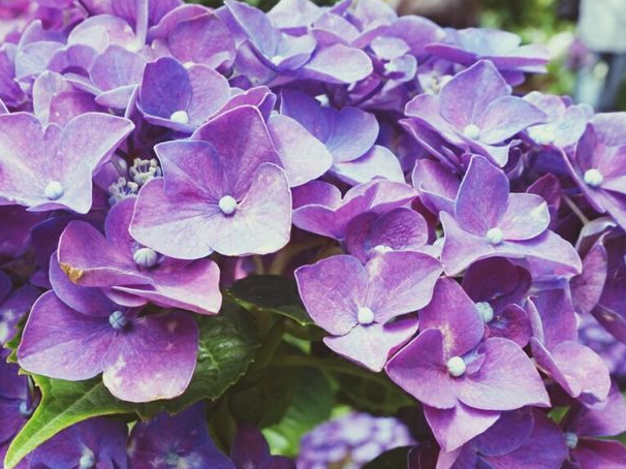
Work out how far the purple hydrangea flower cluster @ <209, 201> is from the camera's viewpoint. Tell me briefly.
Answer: Maybe 25.8 cm.
